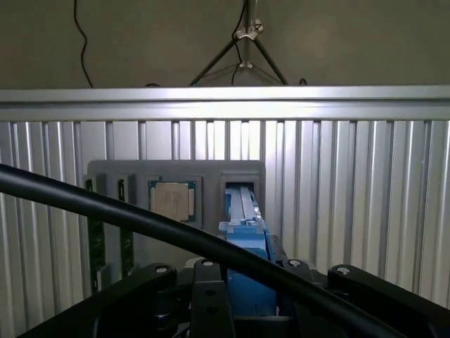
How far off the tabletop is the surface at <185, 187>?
approximately 2.0 centimetres
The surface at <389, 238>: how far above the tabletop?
approximately 0.0 centimetres
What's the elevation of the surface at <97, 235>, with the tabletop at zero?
approximately 1.8 centimetres
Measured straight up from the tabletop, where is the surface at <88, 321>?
approximately 25.3 centimetres
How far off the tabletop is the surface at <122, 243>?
approximately 1.6 centimetres
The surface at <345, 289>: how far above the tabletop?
approximately 22.2 centimetres
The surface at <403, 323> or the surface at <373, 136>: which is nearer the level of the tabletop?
the surface at <373, 136>
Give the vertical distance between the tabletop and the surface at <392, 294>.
approximately 23.4 centimetres
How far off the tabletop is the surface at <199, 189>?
approximately 1.6 centimetres
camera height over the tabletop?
approximately 31.8 centimetres
